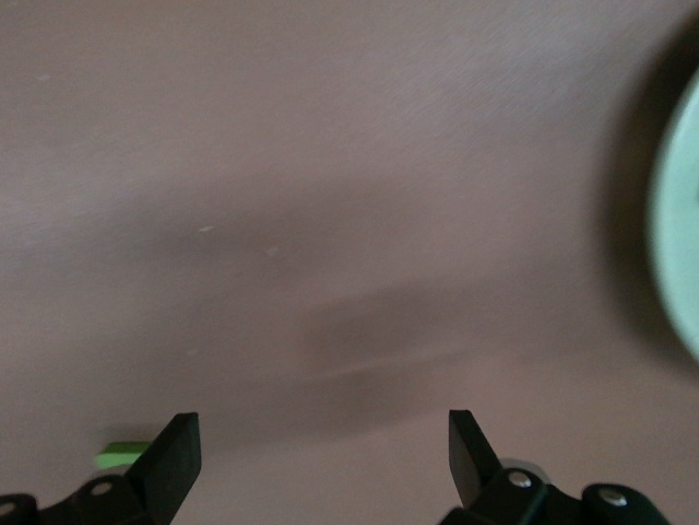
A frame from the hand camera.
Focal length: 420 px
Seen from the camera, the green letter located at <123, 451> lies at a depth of 21 centimeters.
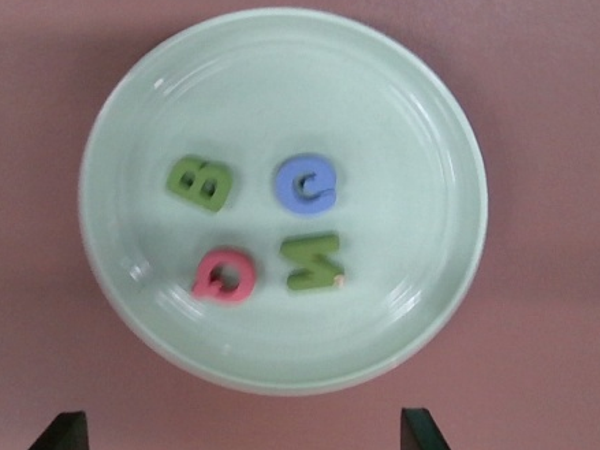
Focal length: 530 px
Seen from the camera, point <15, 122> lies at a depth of 27 centimeters.
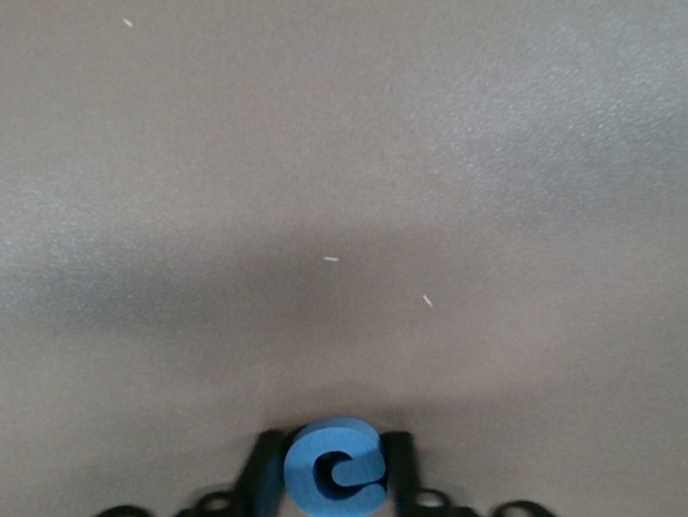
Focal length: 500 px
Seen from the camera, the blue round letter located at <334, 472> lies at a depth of 15 centimeters.
